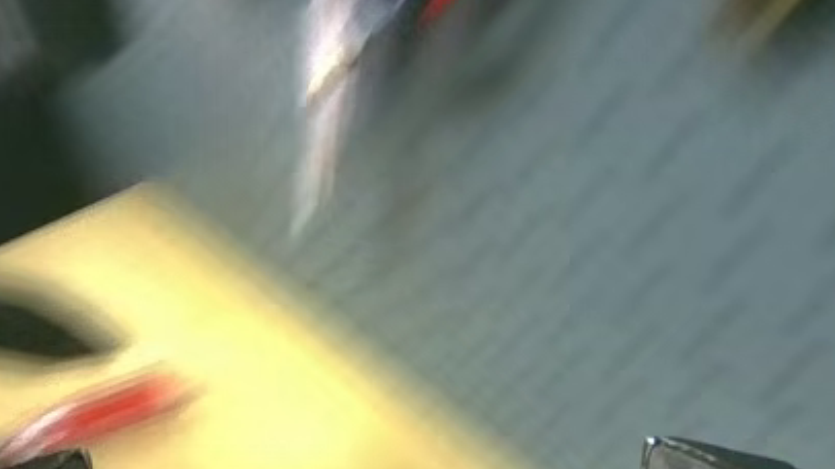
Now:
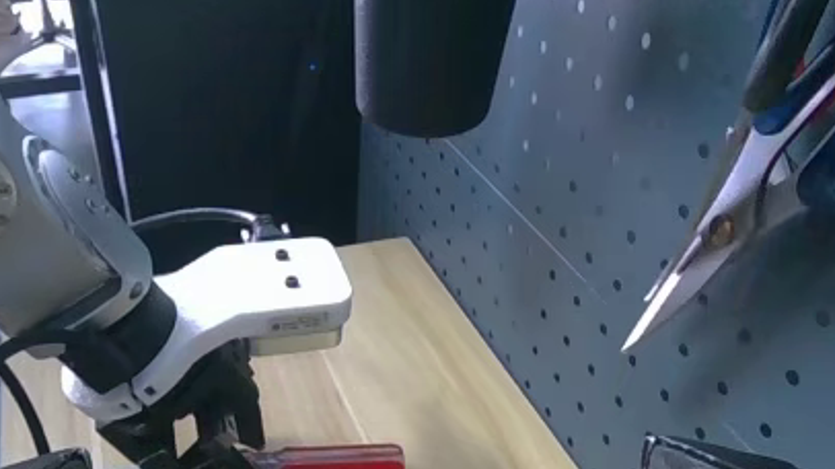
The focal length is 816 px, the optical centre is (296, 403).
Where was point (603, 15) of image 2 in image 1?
out of view
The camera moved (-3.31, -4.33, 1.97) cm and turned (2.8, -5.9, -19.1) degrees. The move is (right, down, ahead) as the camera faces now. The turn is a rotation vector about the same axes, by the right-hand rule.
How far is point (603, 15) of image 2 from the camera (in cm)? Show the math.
Same point in image 1: out of view, so can't triangulate
Depth ≈ 32.7 cm
